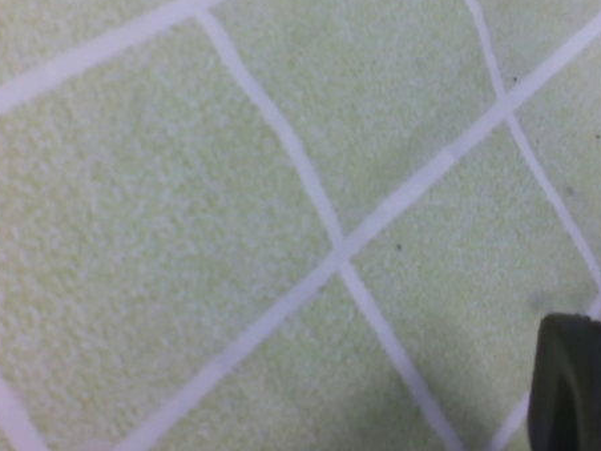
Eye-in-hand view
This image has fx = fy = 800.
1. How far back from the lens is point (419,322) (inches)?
Maybe 4.7 inches.
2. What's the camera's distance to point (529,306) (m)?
Somewhere near 0.134 meters.
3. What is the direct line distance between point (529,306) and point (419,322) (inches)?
About 1.0 inches, straight-line.
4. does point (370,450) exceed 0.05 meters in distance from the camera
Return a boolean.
true
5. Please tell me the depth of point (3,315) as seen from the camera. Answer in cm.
8.3 centimeters.
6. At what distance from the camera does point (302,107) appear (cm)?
The depth is 11.1 centimeters.
